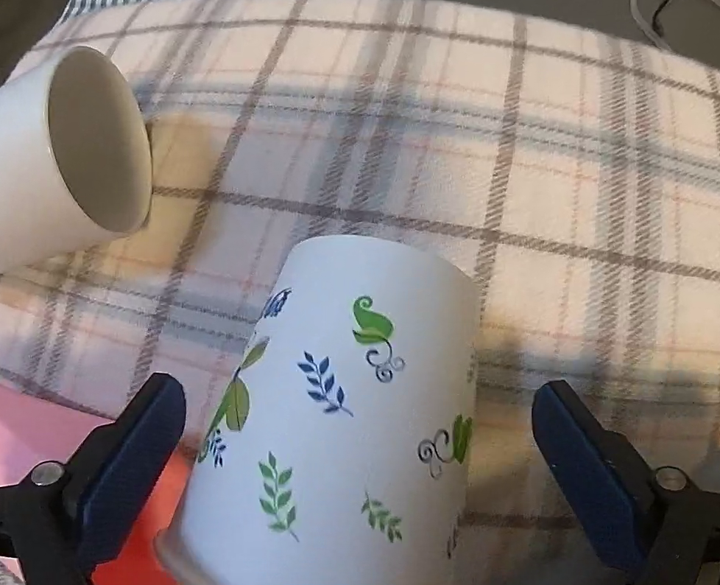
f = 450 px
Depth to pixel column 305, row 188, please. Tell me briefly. In this image, the depth of pixel column 305, row 188 is roughly 16.0 centimeters.
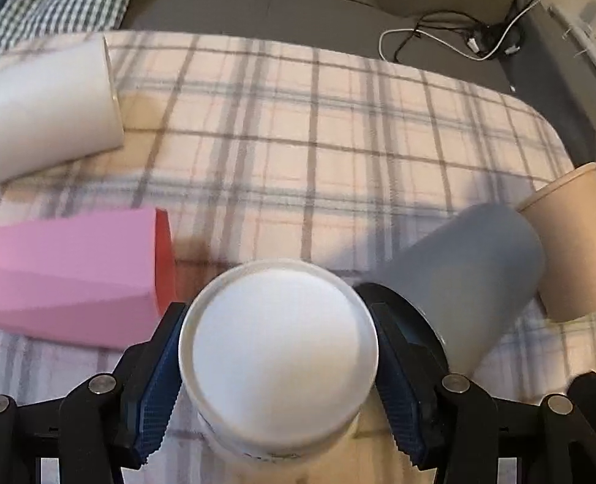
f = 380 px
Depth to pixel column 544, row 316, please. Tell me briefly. In this image, the depth of pixel column 544, row 316 is roughly 23.6 centimeters.
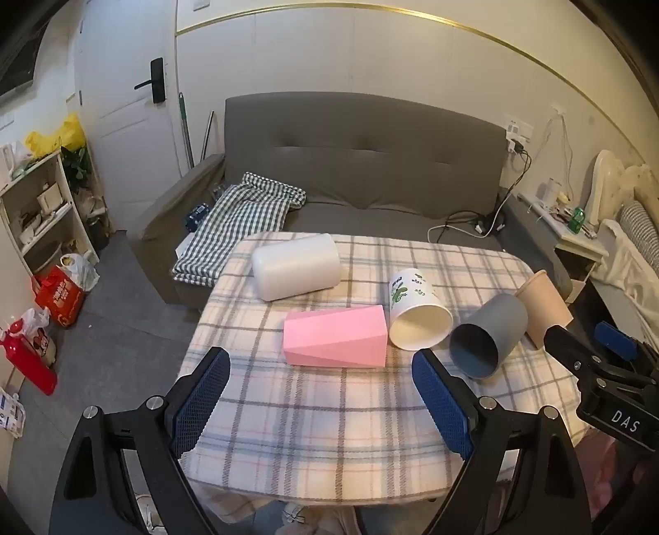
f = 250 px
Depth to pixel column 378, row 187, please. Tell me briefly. In this image, the depth of pixel column 378, row 187 is roughly 90.6 centimeters.
